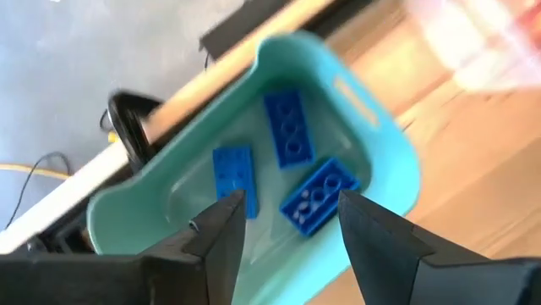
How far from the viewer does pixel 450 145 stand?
246 millimetres

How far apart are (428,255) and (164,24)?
129.0cm

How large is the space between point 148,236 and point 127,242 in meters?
0.024

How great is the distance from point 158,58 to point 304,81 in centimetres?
108.1

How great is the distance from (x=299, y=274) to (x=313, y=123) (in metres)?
0.127

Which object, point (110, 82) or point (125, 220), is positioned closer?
point (125, 220)

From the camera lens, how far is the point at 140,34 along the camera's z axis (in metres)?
1.130

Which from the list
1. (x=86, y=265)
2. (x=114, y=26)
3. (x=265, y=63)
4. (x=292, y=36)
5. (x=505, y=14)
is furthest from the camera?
(x=114, y=26)

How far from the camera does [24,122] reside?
117.7 cm

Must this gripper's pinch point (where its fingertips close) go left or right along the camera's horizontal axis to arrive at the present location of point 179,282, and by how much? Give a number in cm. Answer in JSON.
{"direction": "left", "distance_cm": 2.4}

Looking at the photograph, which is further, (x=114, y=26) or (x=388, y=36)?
(x=114, y=26)

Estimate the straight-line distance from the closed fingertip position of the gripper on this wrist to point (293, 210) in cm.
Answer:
12.9

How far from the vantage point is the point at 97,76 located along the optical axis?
1149mm

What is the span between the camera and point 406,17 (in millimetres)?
244

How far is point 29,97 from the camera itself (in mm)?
1171

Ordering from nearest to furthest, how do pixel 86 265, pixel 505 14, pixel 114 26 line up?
1. pixel 86 265
2. pixel 505 14
3. pixel 114 26

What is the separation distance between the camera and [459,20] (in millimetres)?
241

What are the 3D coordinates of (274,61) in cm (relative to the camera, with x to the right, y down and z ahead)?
(0.1, -6.9, 20.2)

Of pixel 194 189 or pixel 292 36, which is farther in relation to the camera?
pixel 194 189

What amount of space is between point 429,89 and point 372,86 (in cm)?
5.1

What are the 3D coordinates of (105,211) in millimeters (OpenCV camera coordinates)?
(-119, 40, 193)

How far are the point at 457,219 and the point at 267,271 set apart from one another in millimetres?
180

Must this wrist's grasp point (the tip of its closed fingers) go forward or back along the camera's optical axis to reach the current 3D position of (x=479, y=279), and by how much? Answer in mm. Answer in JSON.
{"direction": "back", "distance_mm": 64}

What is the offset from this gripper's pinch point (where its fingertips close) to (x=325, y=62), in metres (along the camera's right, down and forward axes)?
(0.025, -0.081, 0.072)

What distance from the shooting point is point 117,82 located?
1.144 m

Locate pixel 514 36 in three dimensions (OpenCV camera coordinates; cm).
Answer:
(21.3, -10.4, 23.8)

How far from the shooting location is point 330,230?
225 millimetres
